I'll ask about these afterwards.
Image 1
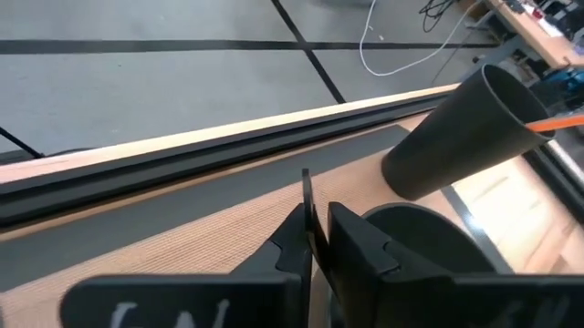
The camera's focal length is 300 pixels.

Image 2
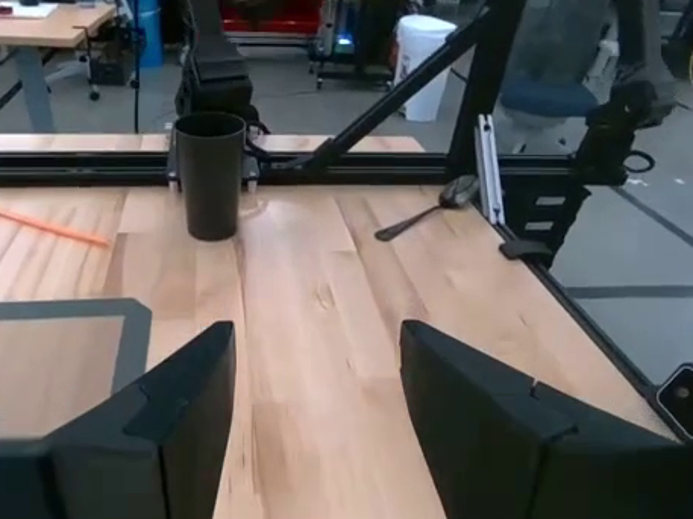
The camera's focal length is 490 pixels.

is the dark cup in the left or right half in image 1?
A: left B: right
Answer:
B
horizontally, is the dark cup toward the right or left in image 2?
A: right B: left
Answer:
B
